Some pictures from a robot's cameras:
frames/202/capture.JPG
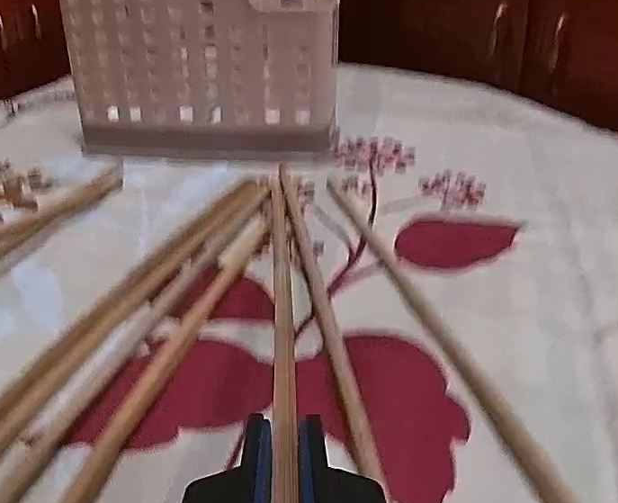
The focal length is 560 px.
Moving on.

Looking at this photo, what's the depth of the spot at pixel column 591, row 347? I'd estimate 8.6 inches.
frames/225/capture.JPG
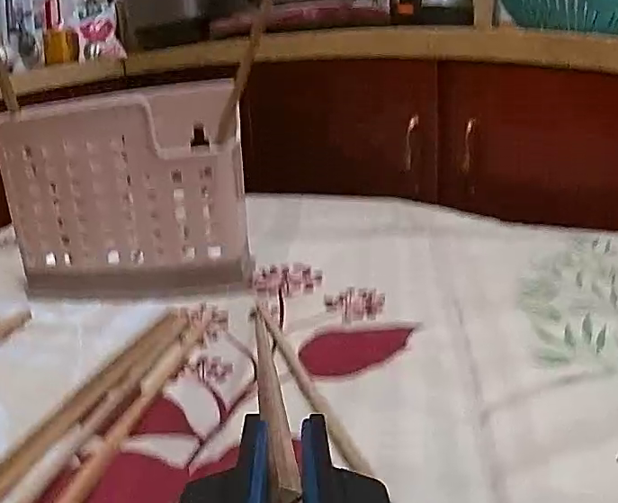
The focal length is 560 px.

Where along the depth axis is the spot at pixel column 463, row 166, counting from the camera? The spot at pixel column 463, row 166 sits about 28.7 inches away.
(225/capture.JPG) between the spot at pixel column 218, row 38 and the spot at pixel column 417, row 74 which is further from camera The spot at pixel column 218, row 38, by depth.
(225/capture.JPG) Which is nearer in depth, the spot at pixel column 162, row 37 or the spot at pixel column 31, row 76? The closer one is the spot at pixel column 31, row 76.
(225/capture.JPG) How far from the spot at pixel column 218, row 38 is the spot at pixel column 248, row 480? ~44.4 inches
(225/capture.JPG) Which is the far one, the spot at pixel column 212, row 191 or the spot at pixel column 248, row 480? The farther one is the spot at pixel column 212, row 191.
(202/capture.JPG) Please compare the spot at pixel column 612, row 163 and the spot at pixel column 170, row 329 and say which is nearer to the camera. That's the spot at pixel column 170, row 329.
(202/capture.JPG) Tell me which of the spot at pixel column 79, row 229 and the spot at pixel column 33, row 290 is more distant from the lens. The spot at pixel column 79, row 229 is deeper.
